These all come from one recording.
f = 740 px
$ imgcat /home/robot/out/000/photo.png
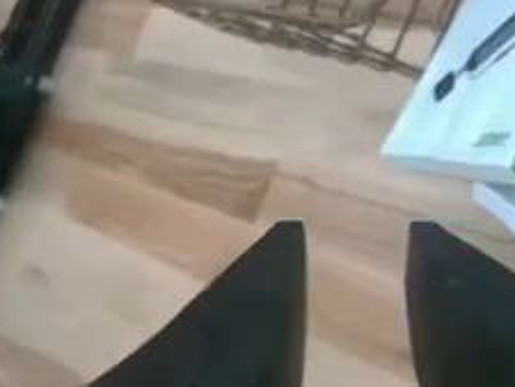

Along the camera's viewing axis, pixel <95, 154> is 0.57 m out.
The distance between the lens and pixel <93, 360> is 0.51 m.
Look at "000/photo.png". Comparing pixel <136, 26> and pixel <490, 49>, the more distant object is pixel <136, 26>.
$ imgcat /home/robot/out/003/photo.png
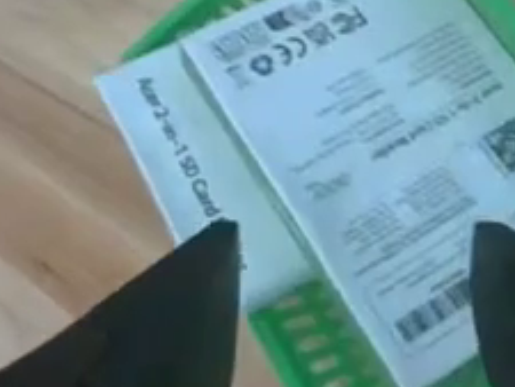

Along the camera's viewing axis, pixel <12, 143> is 0.35 m out.
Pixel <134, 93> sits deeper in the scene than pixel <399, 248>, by 0.03 m.
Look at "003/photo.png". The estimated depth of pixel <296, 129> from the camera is 0.21 m.
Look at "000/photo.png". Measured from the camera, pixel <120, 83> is 0.58 m away.
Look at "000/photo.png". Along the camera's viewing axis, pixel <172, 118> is 0.53 m out.
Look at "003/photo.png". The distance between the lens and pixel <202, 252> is 0.09 m.
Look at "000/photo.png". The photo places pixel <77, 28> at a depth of 0.65 m.
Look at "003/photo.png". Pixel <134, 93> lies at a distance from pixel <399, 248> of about 0.10 m.
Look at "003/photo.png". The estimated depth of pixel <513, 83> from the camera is 0.21 m.
